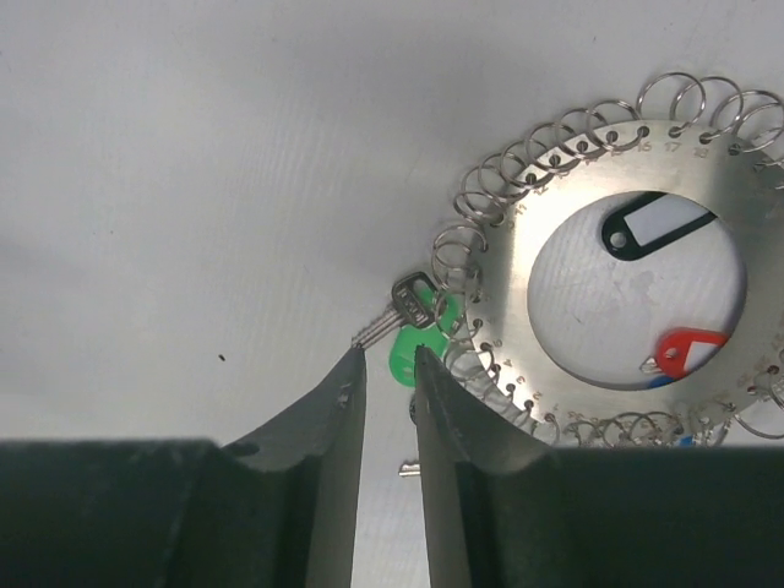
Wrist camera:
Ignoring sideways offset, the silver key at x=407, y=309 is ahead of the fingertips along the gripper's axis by 55 mm.
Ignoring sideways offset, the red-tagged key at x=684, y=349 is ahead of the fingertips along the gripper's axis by 33 mm.
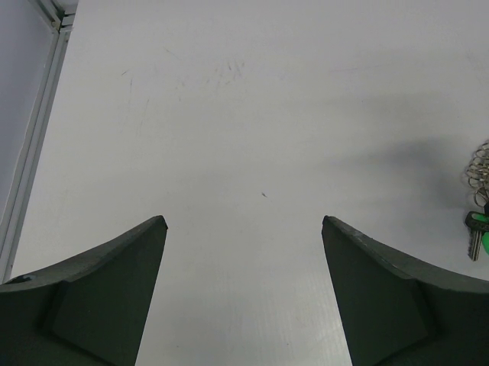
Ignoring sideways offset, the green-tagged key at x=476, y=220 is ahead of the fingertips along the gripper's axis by 85 mm.
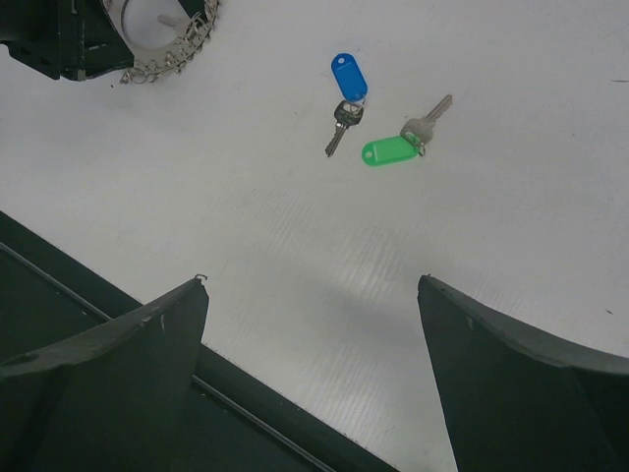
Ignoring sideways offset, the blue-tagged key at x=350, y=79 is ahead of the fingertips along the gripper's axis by 244 mm.
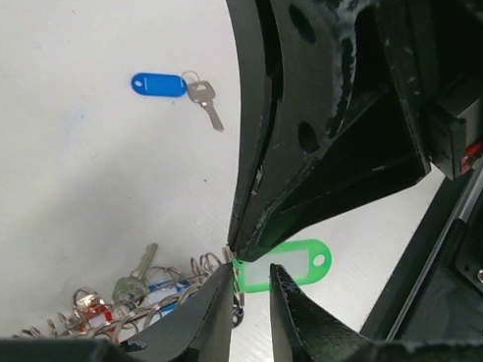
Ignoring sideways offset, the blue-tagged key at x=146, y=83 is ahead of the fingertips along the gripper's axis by 229 mm.
